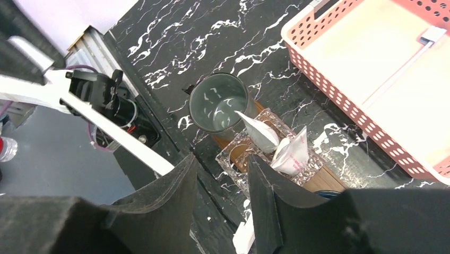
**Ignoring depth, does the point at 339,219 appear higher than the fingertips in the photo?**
No.

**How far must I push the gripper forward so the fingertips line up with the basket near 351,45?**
27.7 centimetres.

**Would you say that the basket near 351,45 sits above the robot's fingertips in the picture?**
Yes.

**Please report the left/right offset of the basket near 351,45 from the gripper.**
Right by 22.7 centimetres.

